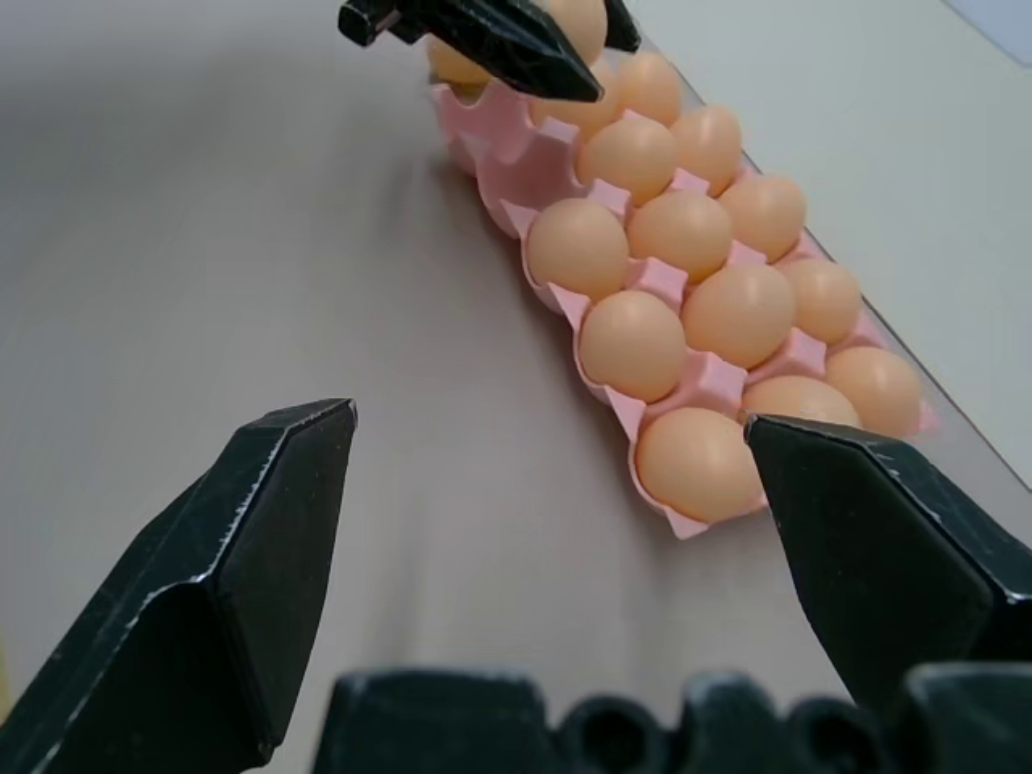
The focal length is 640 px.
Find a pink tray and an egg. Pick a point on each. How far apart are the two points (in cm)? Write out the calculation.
Pink tray: pixel (518, 160), depth: about 28.9 cm
Egg: pixel (632, 350), depth: about 22.2 cm
Difference in the image plane: about 9.8 cm
Depth difference = 28.9 - 22.2 = 6.7 cm
Distance = sqrt(difference in the image plane^2 + depth difference^2) = sqrt(9.8^2 + 6.7^2) = 11.9 cm
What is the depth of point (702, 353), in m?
0.240
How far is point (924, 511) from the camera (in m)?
0.065
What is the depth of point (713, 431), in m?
0.212
